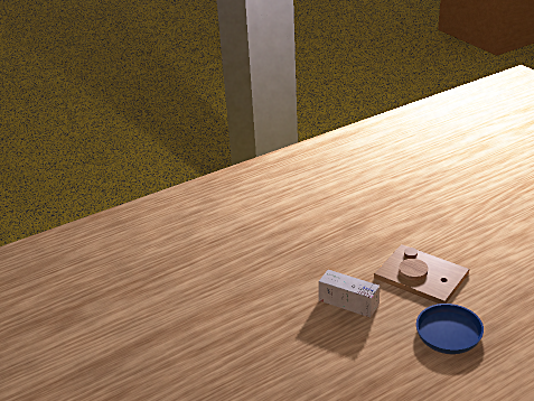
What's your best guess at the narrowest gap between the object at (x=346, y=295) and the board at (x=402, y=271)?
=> About 5 centimeters.
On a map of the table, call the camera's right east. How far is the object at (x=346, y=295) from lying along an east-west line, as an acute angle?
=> About 30°.
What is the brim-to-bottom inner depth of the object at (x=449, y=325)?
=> About 1 centimeter.
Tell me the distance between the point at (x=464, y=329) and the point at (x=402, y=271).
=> About 13 centimeters.
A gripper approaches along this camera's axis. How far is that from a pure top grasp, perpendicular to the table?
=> About 56°.
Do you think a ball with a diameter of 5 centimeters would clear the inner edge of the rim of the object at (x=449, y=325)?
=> Yep.
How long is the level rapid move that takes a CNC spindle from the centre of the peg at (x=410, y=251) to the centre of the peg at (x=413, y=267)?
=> About 4 centimeters.
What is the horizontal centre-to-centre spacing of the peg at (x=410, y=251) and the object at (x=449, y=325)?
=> About 17 centimeters.
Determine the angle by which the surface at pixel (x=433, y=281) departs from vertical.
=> About 90°.
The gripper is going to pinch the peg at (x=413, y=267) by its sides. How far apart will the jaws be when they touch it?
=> About 4 centimeters.
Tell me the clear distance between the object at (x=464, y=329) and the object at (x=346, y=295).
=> About 6 centimeters.
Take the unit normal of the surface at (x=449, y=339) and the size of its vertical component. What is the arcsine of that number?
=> About 90°.
